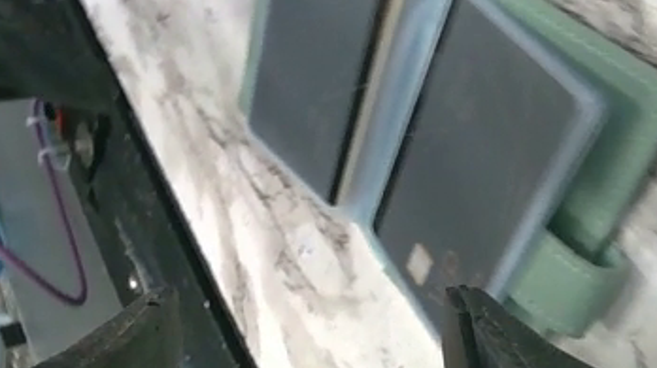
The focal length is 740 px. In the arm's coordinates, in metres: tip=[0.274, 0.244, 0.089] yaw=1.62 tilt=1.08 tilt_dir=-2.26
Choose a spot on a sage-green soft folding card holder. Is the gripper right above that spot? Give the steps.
Sage-green soft folding card holder: pixel (571, 274)
Spot straight below the gripper: (514, 248)
Gap right in the image ≈ 0.014 m
Gap up in the image ≈ -0.004 m
Image right, in the arm's axes = (cos(yaw), sin(yaw)) = (cos(1.62), sin(1.62)) = (-0.049, 0.999)
Image up, in the arm's axes = (-sin(yaw), cos(yaw)) = (-0.999, -0.049)
Move = gap right × image right + gap up × image up = 0.014 × (-0.049, 0.999) + (-0.004) × (-0.999, -0.049) = (0.003, 0.014) m
Goal = tip + move = (0.274, 0.244) + (0.003, 0.014) = (0.277, 0.258) m
Length of the move = √(0.003² + 0.014²) = 0.014 m
Lined up (within 0.02 m)? 0.014 < 0.02, so yes
